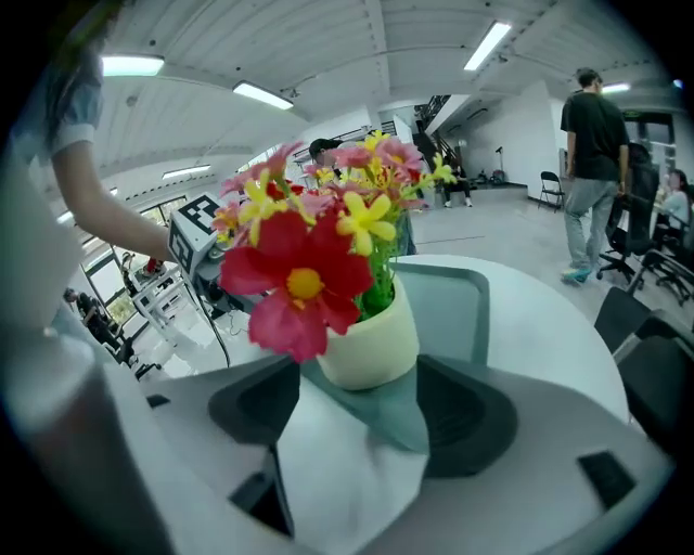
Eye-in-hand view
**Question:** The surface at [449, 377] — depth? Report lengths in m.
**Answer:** Approximately 0.064 metres.

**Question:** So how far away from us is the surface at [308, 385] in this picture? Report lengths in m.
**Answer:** 0.167 metres.

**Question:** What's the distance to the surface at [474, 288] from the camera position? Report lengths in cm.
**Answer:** I'd estimate 22.1 centimetres.

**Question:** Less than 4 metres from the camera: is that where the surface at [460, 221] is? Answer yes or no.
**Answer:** yes

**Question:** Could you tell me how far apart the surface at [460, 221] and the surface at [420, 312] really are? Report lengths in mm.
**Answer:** I get 2911 millimetres.

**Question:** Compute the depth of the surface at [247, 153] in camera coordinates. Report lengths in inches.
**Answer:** Somewhere near 129.2 inches.

